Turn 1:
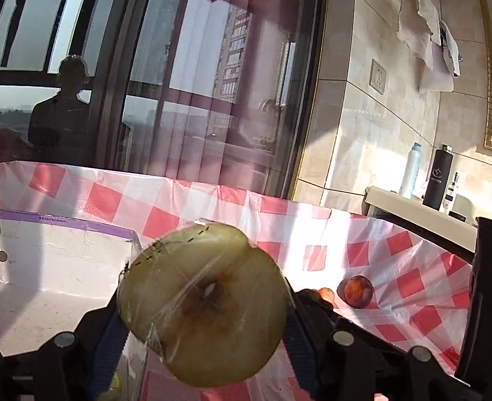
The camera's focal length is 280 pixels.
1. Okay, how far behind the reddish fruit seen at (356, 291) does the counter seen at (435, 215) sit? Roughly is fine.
13 centimeters
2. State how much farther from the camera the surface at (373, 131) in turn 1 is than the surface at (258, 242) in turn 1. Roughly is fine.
26 centimeters
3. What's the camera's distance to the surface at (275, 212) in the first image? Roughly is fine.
55 centimeters
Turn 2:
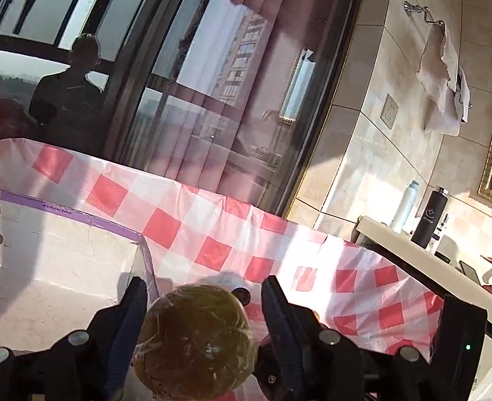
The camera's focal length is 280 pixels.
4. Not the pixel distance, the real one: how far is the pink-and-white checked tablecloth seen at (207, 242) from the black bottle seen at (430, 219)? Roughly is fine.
71 centimeters
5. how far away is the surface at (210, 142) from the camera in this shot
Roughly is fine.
78 centimeters
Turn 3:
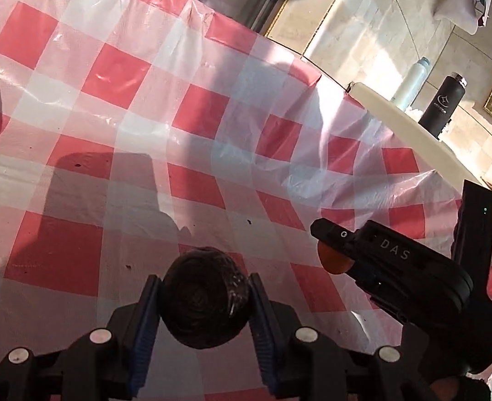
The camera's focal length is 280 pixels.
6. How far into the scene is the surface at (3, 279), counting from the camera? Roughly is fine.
10 centimeters
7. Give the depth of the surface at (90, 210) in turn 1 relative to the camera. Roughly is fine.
43 centimeters
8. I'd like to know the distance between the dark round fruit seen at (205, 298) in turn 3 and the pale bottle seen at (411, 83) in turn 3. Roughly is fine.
73 centimeters
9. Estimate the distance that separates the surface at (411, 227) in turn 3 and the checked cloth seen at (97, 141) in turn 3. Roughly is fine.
42 centimeters
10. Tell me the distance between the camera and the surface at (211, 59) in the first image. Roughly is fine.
69 centimeters
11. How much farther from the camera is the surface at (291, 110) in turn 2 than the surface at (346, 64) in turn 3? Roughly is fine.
25 centimeters
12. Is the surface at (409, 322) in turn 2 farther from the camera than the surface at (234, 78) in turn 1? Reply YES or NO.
NO
